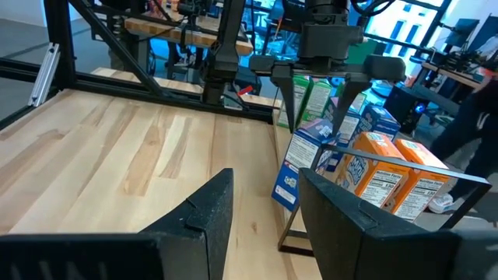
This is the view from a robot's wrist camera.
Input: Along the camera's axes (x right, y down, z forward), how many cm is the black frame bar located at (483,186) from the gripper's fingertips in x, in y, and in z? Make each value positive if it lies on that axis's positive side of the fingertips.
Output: [26.2, 3.7, 18.2]
